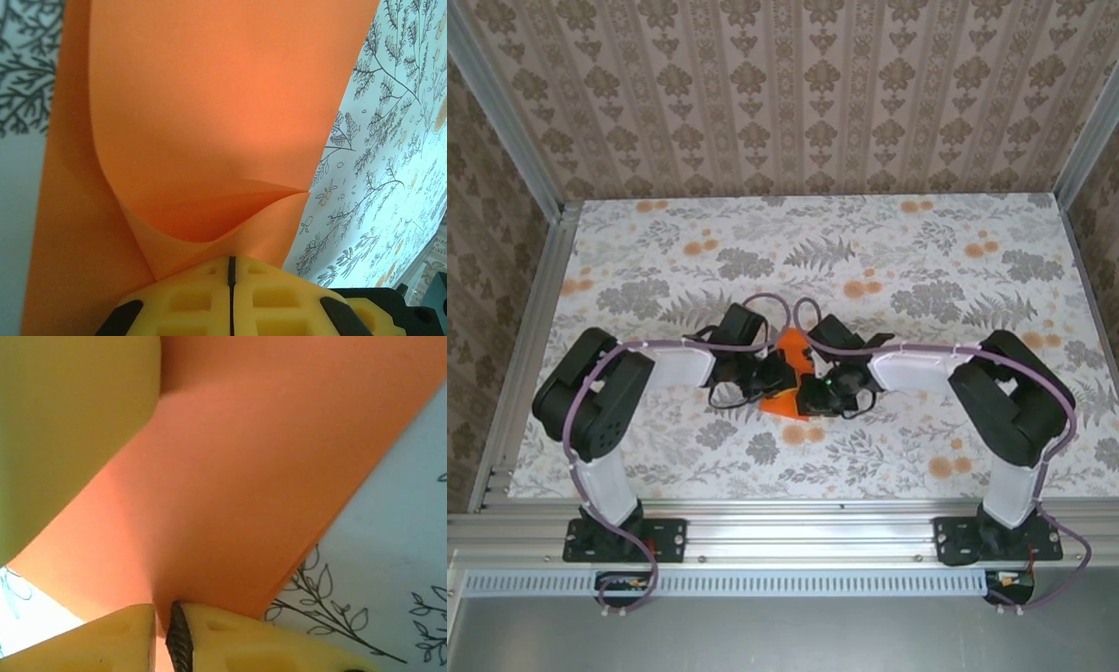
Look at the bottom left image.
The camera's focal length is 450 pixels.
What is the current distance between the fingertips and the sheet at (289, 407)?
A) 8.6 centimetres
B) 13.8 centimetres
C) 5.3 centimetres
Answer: C)
